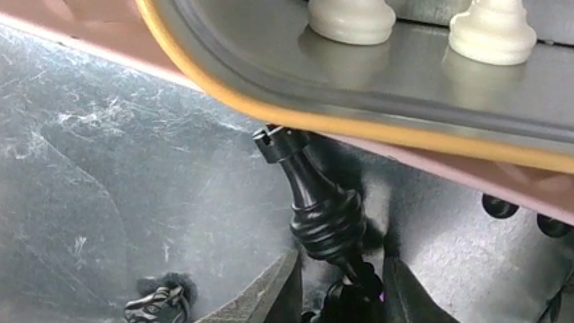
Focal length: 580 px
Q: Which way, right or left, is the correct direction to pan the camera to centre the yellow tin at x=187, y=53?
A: left
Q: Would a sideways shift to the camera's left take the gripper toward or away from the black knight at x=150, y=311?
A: toward
